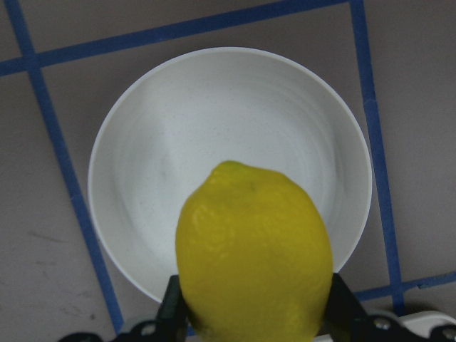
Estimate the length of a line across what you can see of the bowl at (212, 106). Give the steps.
Physical size: about 19.2 cm
Edges: (88, 191), (365, 144)
Size in pixels = sqrt((365 - 88)^2 + (191 - 144)^2) = 281 px
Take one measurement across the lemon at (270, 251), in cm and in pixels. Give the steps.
Physical size: about 6.2 cm
Edges: (176, 251), (330, 251)
Size in pixels = 330 - 176 = 154 px
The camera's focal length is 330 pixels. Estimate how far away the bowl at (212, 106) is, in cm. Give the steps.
Depth = focal length * physical size / size in pixels = 330 * 19.2 / 281 = 22.5 cm
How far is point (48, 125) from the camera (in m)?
0.242
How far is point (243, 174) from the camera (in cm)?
13.2
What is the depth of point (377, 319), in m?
0.110
